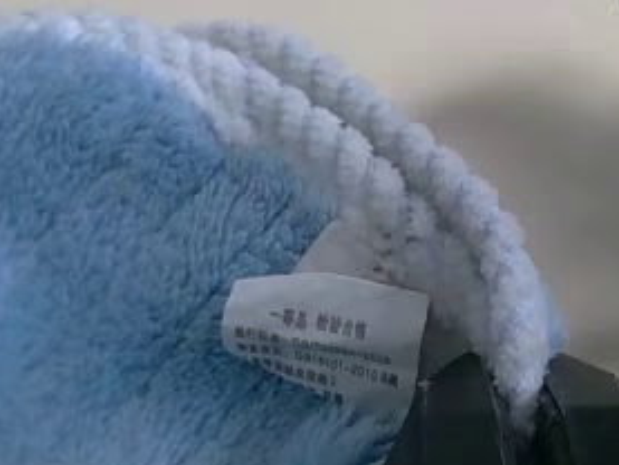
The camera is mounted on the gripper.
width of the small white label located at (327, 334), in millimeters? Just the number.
15
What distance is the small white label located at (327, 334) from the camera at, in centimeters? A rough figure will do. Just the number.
11
